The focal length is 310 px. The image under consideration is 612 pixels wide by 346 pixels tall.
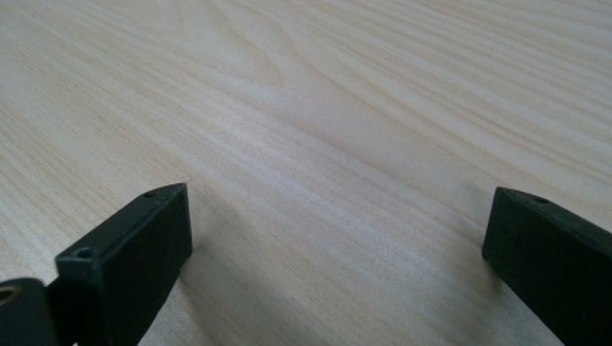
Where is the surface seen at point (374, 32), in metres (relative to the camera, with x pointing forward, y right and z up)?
(0.145, 0.032, 0.065)

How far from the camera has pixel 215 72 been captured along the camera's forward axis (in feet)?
0.438

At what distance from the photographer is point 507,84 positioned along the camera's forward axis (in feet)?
0.427

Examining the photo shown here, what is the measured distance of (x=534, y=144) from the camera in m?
0.116

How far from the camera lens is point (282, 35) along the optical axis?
0.473ft

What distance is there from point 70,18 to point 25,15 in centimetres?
2.2

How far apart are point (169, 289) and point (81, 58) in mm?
122

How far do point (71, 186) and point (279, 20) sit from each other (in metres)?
0.111

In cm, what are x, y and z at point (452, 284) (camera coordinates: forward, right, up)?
(9.4, 4.4, -3.4)

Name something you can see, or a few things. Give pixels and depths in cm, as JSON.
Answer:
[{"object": "woodgrain table", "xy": [325, 108], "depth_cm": 12.4}]

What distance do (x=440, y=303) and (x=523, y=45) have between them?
123 mm

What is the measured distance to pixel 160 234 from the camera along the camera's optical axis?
68mm

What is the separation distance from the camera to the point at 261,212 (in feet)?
0.342

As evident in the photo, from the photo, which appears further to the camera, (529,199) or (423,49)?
(423,49)

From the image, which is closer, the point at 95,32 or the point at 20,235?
the point at 20,235

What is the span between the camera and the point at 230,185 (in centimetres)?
10.9

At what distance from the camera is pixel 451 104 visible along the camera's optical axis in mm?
125

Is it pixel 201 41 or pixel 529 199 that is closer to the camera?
pixel 529 199
